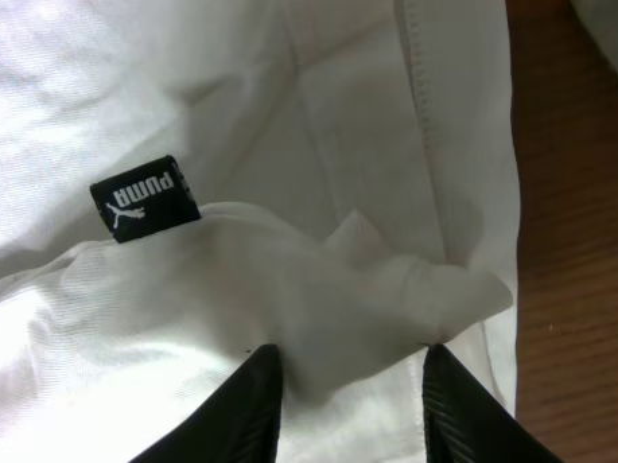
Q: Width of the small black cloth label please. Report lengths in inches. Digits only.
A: 0.6
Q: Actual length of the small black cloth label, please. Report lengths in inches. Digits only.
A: 0.9
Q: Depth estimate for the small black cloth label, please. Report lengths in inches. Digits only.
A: 4.2
